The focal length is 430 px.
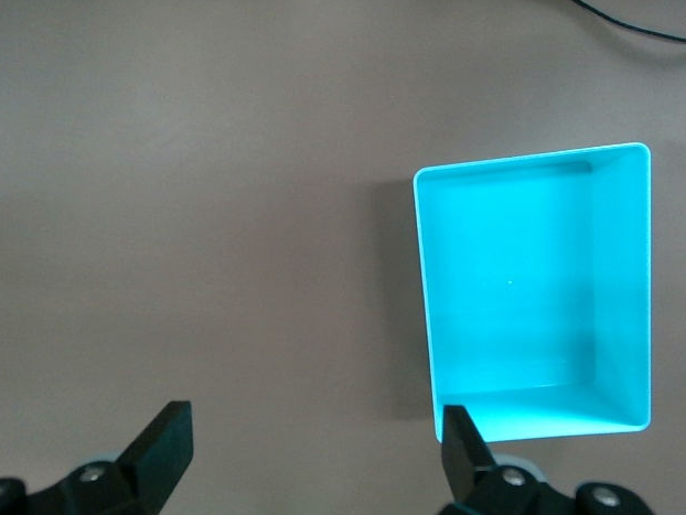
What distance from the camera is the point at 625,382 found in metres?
0.512

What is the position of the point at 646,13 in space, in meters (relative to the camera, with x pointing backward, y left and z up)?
(-0.495, -0.359, 0.288)

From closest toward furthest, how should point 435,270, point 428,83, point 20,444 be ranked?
1. point 428,83
2. point 435,270
3. point 20,444

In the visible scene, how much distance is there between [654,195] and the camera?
0.529 meters

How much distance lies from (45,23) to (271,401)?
0.578 meters

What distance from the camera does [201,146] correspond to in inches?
21.87

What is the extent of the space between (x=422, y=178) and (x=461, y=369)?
267 mm

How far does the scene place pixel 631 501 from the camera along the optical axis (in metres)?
0.093

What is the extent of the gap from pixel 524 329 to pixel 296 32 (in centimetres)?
48.4

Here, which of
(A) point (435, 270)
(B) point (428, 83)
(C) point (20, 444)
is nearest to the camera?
(B) point (428, 83)

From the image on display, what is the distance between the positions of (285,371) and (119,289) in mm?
258

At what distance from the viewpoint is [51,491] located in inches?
4.20

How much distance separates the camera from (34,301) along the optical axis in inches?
23.94

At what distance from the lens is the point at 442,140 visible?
0.535 m

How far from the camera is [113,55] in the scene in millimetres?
543

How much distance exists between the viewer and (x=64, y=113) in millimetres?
560

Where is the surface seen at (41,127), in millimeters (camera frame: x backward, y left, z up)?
(-565, 400, 172)

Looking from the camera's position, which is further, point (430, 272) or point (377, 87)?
point (430, 272)

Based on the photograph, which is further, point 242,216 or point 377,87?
point 242,216

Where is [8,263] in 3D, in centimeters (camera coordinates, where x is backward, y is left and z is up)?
(-60.1, 47.1, -0.8)

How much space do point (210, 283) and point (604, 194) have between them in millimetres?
520

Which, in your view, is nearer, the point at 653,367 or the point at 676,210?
the point at 676,210

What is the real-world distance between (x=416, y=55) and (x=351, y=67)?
0.081 metres
